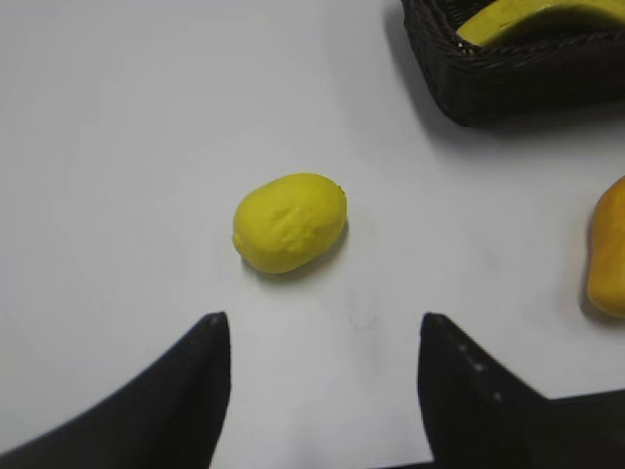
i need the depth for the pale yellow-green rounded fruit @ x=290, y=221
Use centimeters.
32.2cm
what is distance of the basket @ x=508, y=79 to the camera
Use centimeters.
34.7cm
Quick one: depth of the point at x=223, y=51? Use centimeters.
47.2cm
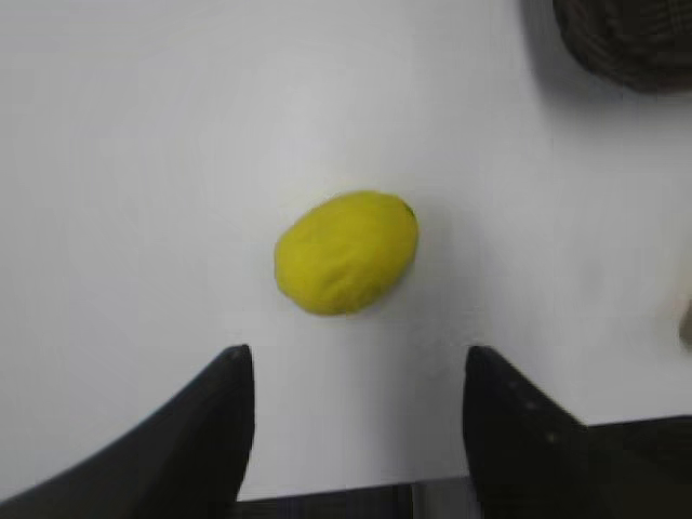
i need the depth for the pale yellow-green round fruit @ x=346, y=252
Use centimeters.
28.0cm
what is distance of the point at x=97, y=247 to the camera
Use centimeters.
34.7cm
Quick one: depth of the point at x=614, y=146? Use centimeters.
31.6cm
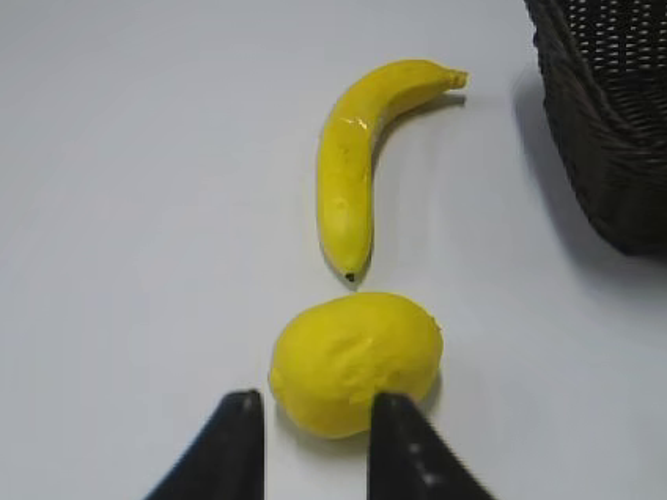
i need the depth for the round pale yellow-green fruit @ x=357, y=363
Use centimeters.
35.0cm
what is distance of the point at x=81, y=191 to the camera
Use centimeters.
49.4cm
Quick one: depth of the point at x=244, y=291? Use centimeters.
44.1cm
